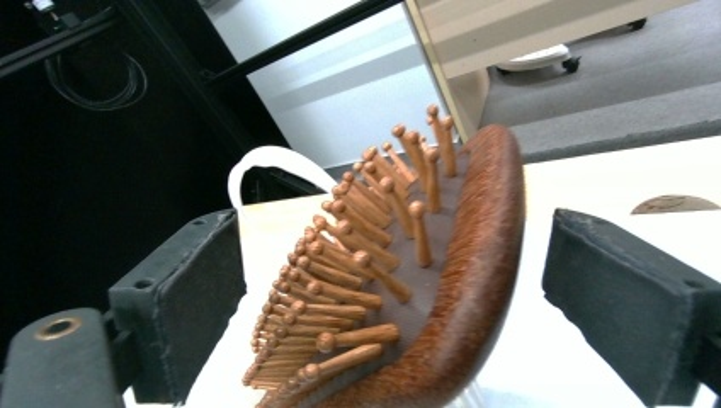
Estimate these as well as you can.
Could you estimate how far the point at [480, 33] is from the camera in cm? Leave out the unit.
Answer: 117.5
Checking: how far is the point at [572, 281] from the point at [410, 269] in cm? Leave out the unit.
Answer: 4.6
Can you tell me whether the point at [572, 281] or the point at [315, 60] is closer to the camera?
Answer: point at [572, 281]
What's the depth to the point at [410, 269] in cm? Leave out the unit.
Answer: 6.9
Of the point at [390, 306] and the point at [242, 26], which sits deeper in the scene?
Answer: point at [242, 26]
